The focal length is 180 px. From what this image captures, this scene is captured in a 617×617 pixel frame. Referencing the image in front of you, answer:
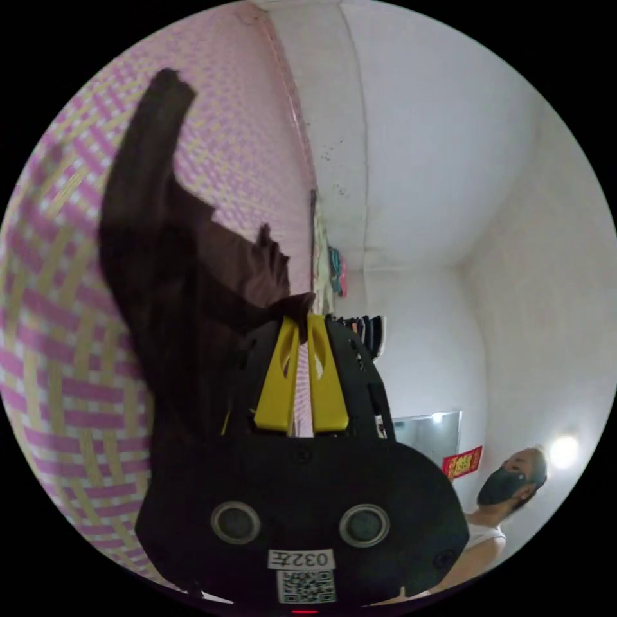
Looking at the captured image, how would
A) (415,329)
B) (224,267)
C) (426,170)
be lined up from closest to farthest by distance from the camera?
(224,267) < (426,170) < (415,329)

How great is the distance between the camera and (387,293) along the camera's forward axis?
8.964 ft

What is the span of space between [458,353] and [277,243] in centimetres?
304.9

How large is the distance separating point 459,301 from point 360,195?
2378 millimetres

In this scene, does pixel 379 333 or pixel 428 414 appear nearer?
pixel 379 333

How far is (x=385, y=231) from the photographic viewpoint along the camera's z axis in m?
2.057

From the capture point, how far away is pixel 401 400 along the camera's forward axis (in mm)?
2261

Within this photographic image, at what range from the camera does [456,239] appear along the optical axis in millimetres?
1984

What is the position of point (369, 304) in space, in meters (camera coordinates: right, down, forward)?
(0.921, -0.169, 2.738)

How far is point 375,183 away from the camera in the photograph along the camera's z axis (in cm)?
143.8

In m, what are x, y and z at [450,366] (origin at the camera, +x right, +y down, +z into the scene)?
(2.133, 0.774, 2.209)

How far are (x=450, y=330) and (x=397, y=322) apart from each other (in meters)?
0.918

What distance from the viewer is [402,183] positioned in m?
1.382

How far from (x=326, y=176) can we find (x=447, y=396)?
127.72 inches

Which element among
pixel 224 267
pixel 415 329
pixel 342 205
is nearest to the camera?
pixel 224 267

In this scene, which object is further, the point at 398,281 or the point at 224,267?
the point at 398,281

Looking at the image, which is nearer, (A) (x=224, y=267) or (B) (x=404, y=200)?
(A) (x=224, y=267)

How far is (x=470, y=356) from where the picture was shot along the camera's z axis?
7.089 feet

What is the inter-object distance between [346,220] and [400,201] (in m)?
0.659

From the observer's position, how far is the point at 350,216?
1897 mm

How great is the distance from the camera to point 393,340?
99.14 inches

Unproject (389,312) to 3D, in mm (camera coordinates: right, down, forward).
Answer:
(1216, -38, 2637)

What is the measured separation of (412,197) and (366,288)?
5.119 ft
